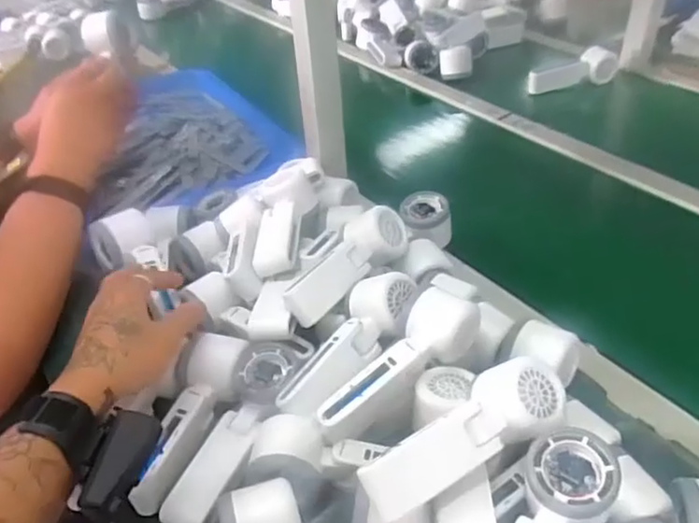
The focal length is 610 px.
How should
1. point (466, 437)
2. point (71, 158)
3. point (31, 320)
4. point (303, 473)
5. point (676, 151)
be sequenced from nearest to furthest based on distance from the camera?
1. point (466, 437)
2. point (303, 473)
3. point (31, 320)
4. point (71, 158)
5. point (676, 151)

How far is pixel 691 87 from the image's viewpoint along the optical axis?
3.416 feet

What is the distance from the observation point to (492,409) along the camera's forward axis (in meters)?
0.44

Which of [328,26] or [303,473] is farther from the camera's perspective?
[328,26]

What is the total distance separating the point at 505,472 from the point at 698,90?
868 millimetres

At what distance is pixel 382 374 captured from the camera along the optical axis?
1.620 ft

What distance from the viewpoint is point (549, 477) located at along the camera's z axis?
1.297 feet

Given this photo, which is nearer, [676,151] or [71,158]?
[71,158]

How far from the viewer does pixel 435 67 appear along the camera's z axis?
1.12 metres

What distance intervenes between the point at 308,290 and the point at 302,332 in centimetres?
4.1

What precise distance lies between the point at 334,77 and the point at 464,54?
463mm

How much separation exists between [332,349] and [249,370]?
7.5cm

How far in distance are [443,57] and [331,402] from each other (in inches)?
32.37

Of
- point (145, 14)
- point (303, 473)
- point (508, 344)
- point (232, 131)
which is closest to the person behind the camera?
point (303, 473)

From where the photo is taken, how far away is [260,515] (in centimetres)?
42.6

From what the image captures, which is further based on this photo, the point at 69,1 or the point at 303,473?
the point at 69,1

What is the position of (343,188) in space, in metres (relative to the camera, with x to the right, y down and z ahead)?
(-0.007, -0.089, 0.748)

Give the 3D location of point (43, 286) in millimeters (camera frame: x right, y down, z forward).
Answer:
(-309, 25, 621)

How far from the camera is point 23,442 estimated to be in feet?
1.26

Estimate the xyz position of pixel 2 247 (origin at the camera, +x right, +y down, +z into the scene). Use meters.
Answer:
(-0.329, -0.013, 0.582)

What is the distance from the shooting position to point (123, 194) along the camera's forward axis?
823mm

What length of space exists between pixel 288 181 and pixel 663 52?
853 millimetres

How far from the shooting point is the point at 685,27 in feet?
3.70
